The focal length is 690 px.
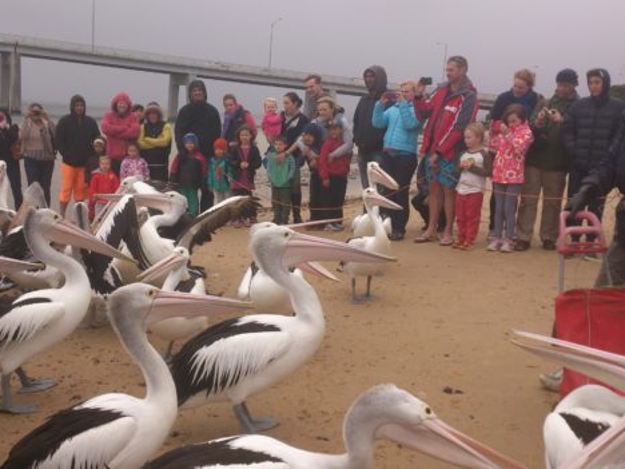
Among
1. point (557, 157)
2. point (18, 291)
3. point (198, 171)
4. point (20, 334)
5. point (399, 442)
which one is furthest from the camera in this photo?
point (198, 171)

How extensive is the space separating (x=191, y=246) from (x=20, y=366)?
182cm

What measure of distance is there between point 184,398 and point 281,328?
547 mm

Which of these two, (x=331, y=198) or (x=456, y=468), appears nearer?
(x=456, y=468)

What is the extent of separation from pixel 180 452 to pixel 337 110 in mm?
6561

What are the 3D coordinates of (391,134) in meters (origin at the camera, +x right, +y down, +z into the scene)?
(0.90, -1.13, 7.77)

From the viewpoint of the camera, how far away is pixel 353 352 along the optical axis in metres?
4.37

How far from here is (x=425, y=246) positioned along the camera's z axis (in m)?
7.60

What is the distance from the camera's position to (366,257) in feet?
11.6

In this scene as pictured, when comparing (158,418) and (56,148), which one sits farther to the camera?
(56,148)

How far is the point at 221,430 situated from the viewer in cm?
338

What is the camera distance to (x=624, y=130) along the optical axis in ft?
10.7

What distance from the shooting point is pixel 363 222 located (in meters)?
6.74

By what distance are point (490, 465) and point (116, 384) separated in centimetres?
249

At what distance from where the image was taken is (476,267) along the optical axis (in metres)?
6.58

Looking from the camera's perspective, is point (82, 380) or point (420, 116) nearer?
point (82, 380)

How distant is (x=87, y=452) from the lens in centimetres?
239

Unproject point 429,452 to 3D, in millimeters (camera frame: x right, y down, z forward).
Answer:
(358, 668, 2116)

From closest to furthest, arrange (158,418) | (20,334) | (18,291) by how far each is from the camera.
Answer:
(158,418) → (20,334) → (18,291)

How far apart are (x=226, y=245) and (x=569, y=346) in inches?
219

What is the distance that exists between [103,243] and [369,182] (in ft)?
14.1

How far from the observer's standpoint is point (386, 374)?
3973 mm

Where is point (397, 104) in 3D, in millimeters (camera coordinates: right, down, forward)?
(952, -1455, 7740)
